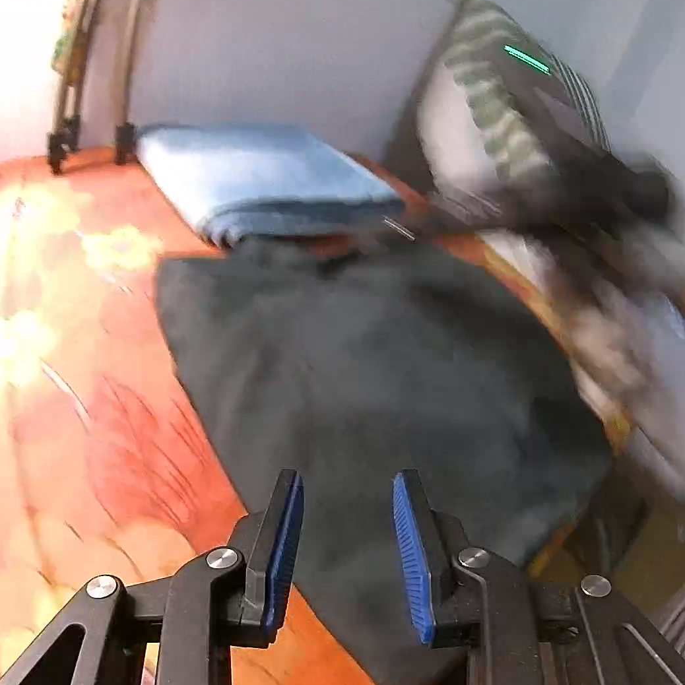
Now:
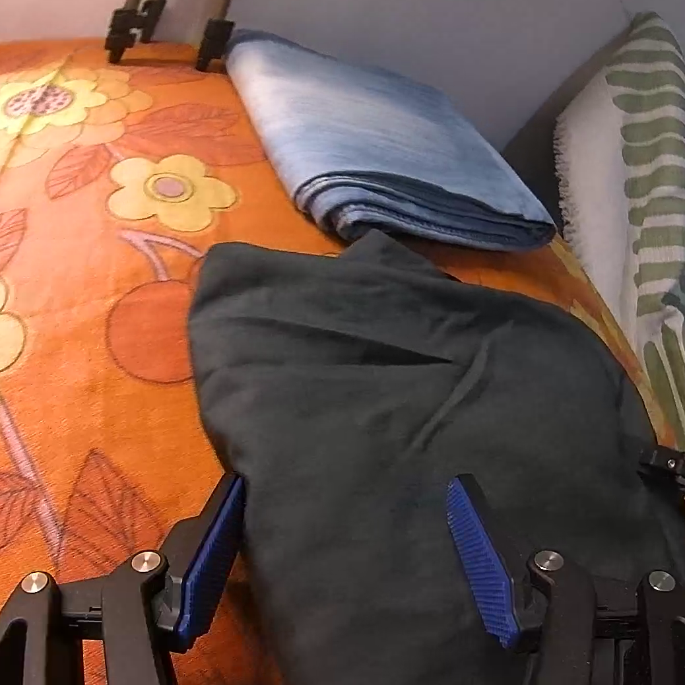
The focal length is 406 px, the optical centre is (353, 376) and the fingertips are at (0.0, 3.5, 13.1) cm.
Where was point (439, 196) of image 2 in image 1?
[299, 203]
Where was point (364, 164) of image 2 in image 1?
[238, 196]
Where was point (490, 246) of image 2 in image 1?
[352, 227]
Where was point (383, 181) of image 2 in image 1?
[253, 203]
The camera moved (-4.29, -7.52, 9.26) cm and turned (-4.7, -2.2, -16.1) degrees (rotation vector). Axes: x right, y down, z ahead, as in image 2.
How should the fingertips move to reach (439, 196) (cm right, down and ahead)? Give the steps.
Same point in image 1: (299, 203)
Lens distortion: too large to triangulate
Estimated depth ≈ 23.8 cm
Right of the camera ≈ 5.5 cm
Down from the camera ≈ -11.5 cm
From the fingertips = (right, down, depth) - fingertips = (5.5, -11.5, 23.8) - (0.0, 3.5, 13.1) = (5.5, -15.0, 10.7) cm
If I closed now, would that point be between the fingertips? no
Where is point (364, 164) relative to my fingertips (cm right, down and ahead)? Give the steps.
Same point in image 1: (238, 196)
Lens distortion: too large to triangulate
Estimated depth ≈ 20.9 cm
Right of the camera ≈ 0.7 cm
Down from the camera ≈ -12.1 cm
From the fingertips = (right, down, depth) - fingertips = (0.7, -12.1, 20.9) - (0.0, 3.5, 13.1) = (0.7, -15.6, 7.8) cm
If I closed now, would that point be between the fingertips? no
